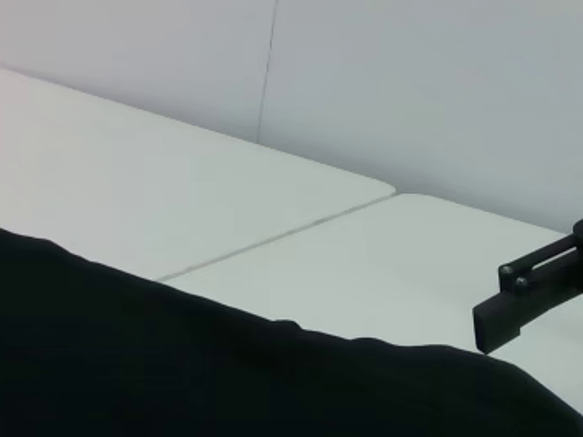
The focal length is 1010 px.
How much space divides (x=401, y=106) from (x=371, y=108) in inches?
1.11

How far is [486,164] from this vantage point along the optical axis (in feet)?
2.86

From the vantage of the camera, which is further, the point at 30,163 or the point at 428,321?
the point at 30,163

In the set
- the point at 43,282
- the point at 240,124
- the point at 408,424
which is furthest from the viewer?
the point at 240,124

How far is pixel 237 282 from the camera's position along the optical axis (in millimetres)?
622

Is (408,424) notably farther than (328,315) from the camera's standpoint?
No

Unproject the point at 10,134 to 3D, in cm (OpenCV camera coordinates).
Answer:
(-23.3, -6.9, 85.5)

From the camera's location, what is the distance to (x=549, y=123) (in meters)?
0.84

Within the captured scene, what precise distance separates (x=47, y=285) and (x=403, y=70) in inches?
17.25

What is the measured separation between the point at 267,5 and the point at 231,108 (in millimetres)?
103

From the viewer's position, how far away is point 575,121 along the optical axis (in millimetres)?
829

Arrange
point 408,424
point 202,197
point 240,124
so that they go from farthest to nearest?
point 240,124 → point 202,197 → point 408,424

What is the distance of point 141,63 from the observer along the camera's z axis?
1.00 metres

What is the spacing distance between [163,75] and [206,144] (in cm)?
10.8

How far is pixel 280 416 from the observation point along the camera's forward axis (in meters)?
0.45

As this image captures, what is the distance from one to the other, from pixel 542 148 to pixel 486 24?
0.369 ft

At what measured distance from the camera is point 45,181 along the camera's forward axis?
0.75 m

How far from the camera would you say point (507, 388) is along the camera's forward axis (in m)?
0.49

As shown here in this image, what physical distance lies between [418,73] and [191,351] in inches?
18.05

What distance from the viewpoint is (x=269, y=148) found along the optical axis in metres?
0.96

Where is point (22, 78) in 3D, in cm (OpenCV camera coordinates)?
(-27.5, -14.2, 105.9)

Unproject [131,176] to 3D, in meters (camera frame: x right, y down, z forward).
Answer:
(-0.126, -0.033, 0.801)

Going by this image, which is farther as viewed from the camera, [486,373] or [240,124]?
[240,124]
